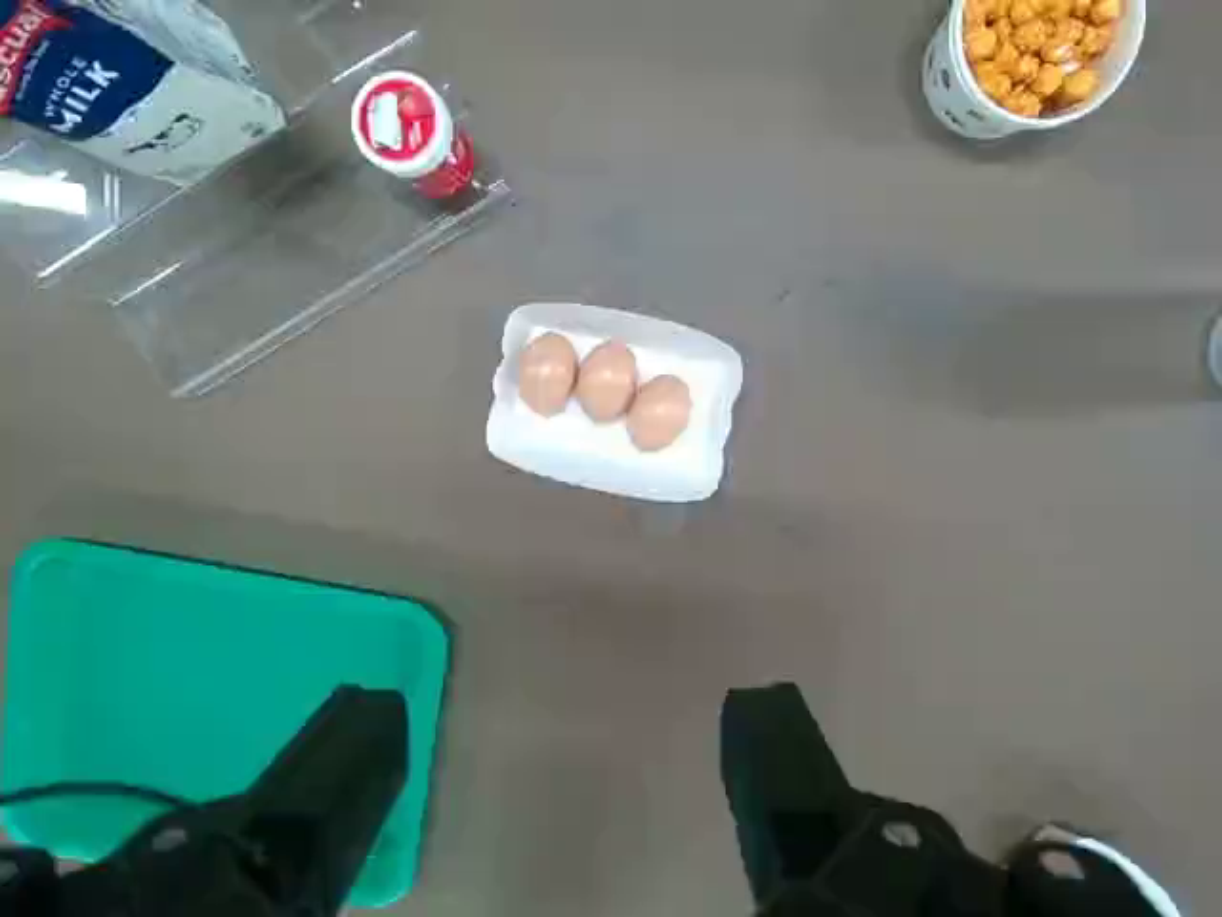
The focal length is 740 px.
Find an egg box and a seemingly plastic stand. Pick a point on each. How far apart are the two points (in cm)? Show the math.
Egg box: pixel (575, 449), depth: about 54.1 cm
Seemingly plastic stand: pixel (176, 258), depth: about 53.5 cm
Offset in the image plane: about 32.3 cm
Depth offset = 54.1 - 53.5 = 0.6 cm
Distance = sqrt(offset in the image plane^2 + depth offset^2) = sqrt(32.3^2 + 0.6^2) = 32.3 cm
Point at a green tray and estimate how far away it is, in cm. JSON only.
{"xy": [163, 673], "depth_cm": 58.8}
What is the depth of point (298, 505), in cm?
56.6
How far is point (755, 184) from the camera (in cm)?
52.4
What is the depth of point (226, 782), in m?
0.604
